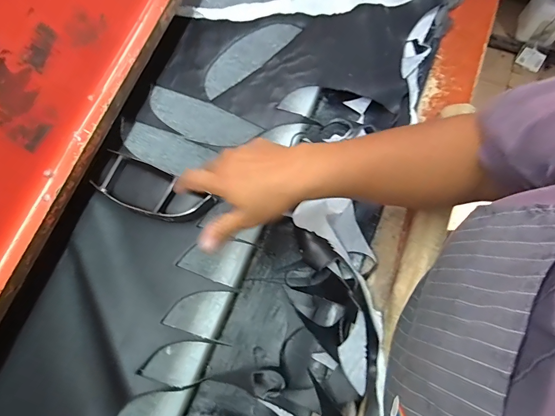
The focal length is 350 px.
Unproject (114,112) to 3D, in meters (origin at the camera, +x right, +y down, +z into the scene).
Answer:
(-0.212, -0.124, 0.449)

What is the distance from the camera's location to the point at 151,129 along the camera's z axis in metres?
0.50

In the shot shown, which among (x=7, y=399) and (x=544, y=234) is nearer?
(x=544, y=234)

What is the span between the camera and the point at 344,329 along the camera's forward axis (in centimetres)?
41.5

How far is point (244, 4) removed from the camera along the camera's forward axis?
0.55m

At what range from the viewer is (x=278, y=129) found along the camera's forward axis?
1.622 feet

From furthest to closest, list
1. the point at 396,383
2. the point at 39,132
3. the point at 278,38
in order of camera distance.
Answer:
the point at 278,38 → the point at 39,132 → the point at 396,383

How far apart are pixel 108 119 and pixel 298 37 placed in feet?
1.00

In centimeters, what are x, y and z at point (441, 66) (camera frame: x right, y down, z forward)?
(25.5, -21.9, 53.6)

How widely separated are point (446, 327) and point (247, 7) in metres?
0.53

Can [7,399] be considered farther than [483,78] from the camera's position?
No

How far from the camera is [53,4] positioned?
1.127 feet

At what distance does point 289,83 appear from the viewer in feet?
1.69

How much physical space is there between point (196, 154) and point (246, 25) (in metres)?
0.23

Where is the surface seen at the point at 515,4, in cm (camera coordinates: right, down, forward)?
(114.7, -98.0, 166.3)

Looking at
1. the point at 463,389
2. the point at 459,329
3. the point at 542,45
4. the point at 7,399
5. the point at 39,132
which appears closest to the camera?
the point at 463,389

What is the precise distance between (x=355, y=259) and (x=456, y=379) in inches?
9.89

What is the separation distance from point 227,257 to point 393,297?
0.21m

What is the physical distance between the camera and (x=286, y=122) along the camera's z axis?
1.632ft

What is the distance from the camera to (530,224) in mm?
219

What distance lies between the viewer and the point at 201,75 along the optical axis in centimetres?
52.2

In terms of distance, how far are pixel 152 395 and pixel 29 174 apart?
0.29m

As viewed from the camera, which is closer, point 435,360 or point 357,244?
point 435,360
